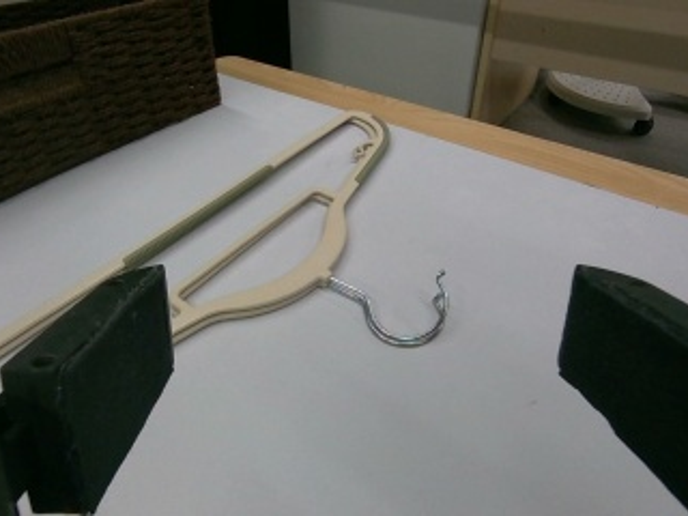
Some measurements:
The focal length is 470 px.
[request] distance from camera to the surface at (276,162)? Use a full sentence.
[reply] The depth of the surface at (276,162) is 41.4 centimeters.
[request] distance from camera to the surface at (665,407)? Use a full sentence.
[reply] The depth of the surface at (665,407) is 7.4 centimeters.
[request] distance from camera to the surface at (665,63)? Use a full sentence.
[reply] The depth of the surface at (665,63) is 117.7 centimeters.
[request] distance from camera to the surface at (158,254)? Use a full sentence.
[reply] The depth of the surface at (158,254) is 33.3 centimeters.
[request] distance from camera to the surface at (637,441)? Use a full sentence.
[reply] The depth of the surface at (637,441) is 8.0 centimeters.
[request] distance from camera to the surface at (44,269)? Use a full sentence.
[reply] The depth of the surface at (44,269) is 32.2 centimeters.
